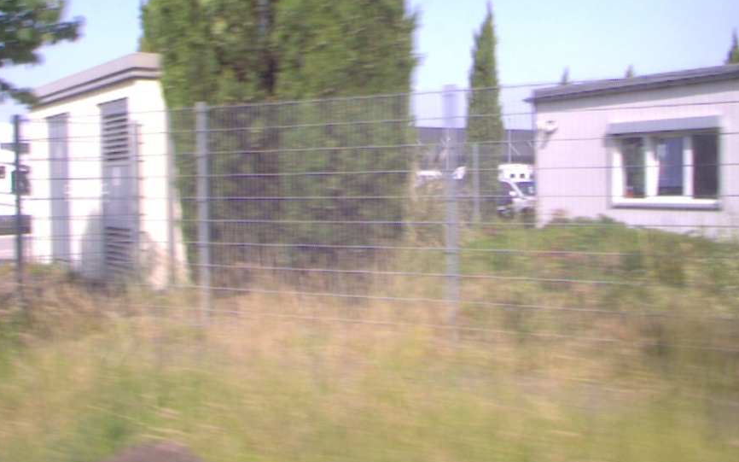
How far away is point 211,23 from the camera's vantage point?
27.0 ft

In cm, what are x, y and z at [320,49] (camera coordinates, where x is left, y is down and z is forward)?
(46, -167, 793)

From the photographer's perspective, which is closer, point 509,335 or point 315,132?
point 509,335

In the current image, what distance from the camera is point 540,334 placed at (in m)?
6.43

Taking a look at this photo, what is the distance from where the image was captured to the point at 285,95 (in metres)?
8.13

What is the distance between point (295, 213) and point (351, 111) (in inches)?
42.9

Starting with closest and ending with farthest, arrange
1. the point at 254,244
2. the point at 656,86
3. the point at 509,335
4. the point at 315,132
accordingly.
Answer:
the point at 509,335, the point at 315,132, the point at 254,244, the point at 656,86

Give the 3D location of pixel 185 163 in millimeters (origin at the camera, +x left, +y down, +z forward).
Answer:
(1868, -661, 8549)

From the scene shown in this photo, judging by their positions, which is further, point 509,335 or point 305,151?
point 305,151

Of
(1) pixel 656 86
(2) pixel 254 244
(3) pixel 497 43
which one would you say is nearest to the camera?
(2) pixel 254 244

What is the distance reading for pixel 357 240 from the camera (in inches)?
317

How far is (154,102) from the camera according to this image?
9.86 meters

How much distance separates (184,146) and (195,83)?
618 millimetres

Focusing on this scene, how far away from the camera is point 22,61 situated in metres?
5.91

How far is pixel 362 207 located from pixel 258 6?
226cm

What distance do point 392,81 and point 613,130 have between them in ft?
26.9

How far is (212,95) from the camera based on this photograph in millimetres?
8345

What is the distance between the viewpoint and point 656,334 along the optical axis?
623 centimetres

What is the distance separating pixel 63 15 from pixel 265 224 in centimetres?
352

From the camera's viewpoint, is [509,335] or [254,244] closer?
[509,335]

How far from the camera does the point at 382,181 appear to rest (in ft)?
26.2

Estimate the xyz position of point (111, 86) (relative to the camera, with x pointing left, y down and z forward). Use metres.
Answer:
(3.23, -1.74, 10.51)

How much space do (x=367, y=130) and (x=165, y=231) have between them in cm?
330
